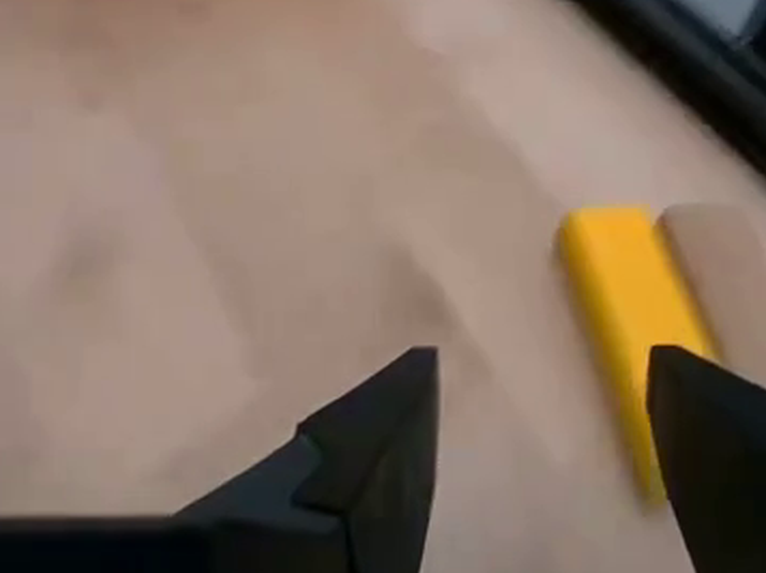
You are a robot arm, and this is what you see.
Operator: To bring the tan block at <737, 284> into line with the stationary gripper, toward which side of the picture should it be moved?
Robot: left
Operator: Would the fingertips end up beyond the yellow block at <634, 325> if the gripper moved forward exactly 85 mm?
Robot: Yes.
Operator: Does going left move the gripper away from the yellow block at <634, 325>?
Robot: Yes.
